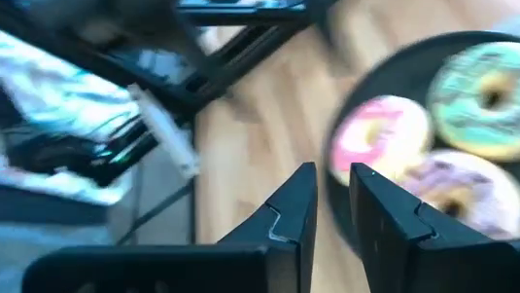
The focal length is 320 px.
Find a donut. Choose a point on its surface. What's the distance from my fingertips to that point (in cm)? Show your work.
Where the fingertips would meet: at (338, 181), depth ≈ 10.9 cm
Donut: at (505, 97), depth ≈ 20.7 cm
Forward = object depth − fingertip depth = 20.7 − 10.9 = 9.8 cm
Right of the fingertips ≈ 12.0 cm
Down from the fingertips ≈ -3.8 cm
Straight-line distance = √(forward² + right² + down²) = √(9.8² + 12.0² + (-3.8)²) = 16.0 cm
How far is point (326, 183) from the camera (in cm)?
28.5
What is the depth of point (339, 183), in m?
0.27
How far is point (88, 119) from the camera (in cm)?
60.6
